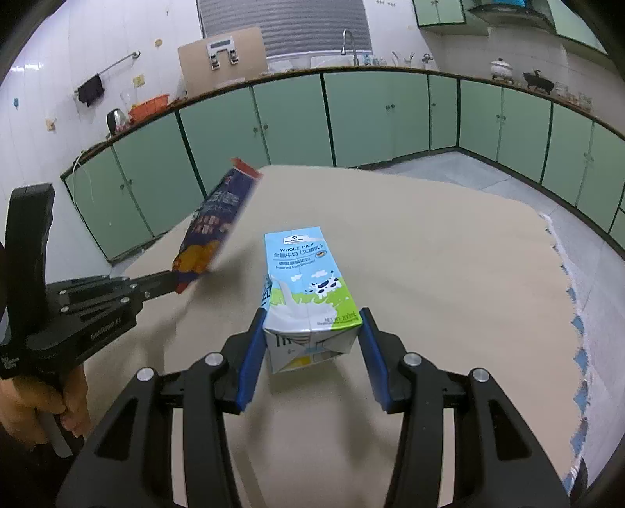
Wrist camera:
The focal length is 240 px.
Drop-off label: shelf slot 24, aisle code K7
### So which is further, the blue whole milk carton at (308, 289) or the spot at (205, 376)?
blue whole milk carton at (308, 289)

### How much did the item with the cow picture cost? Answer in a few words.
Can't tell from the photo

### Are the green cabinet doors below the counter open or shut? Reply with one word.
Shut

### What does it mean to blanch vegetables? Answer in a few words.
Boil briefly, then chill quickly

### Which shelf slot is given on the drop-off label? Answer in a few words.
Slot 24

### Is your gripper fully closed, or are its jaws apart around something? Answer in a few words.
Apart, holding a carton

### In this picture, how far from the camera is the spot at (445, 192)? (in mm)
310

